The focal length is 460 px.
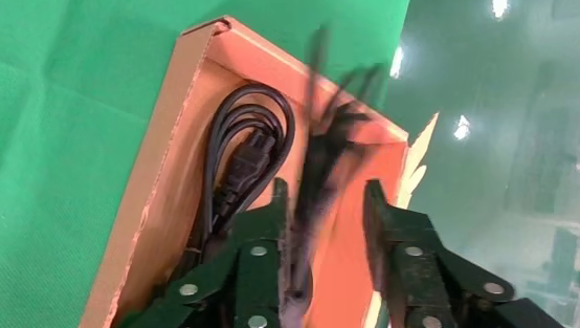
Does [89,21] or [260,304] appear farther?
[89,21]

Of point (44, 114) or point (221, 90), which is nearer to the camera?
point (44, 114)

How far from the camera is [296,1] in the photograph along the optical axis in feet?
1.031

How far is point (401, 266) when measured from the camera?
9.9 centimetres

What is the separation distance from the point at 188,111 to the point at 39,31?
0.083 meters

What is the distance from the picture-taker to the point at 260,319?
84 millimetres

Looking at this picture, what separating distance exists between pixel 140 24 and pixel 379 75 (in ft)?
0.654

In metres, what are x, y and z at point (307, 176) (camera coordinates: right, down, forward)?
(0.012, 0.009, 0.316)

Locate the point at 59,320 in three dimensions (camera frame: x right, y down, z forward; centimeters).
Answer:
(-11.5, 7.8, 22.6)

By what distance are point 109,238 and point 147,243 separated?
0.070 feet

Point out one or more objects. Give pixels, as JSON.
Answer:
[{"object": "power cord", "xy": [240, 153]}, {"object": "blurred thin black cable", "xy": [326, 153]}]

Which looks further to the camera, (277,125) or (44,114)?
(277,125)

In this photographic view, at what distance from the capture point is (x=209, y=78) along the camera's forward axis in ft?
0.894

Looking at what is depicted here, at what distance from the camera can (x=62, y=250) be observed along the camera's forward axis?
225mm

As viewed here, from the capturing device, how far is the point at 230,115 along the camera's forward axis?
27.6 centimetres

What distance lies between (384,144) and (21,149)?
237mm

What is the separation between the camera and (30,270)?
216 millimetres

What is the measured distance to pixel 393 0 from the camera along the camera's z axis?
382mm
